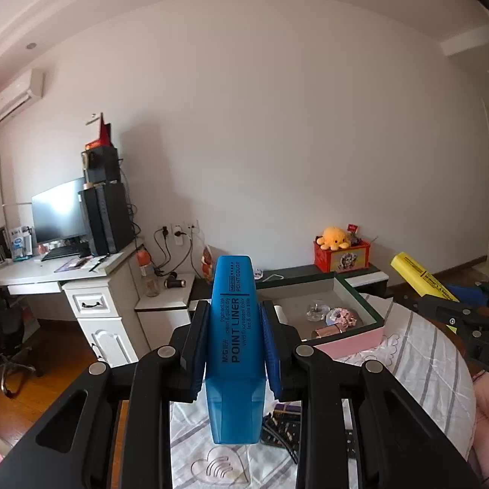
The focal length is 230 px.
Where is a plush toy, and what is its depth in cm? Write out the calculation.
Pixel: (333, 240)
Edges: (329, 226), (334, 251)
Size in pixels = sqrt((334 - 329)^2 + (251 - 226)^2) = 25 px
Physical size: about 14.6 cm
Depth = focal length * physical size / size in pixels = 230 * 14.6 / 25 = 134.3 cm
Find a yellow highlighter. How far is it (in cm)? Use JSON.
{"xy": [425, 284], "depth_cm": 13.3}
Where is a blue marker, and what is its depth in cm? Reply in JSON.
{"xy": [234, 377], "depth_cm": 7.9}
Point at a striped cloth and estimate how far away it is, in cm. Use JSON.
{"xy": [414, 350], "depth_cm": 28.9}
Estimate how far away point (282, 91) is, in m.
1.184
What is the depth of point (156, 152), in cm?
126.3
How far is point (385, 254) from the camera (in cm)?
149.5
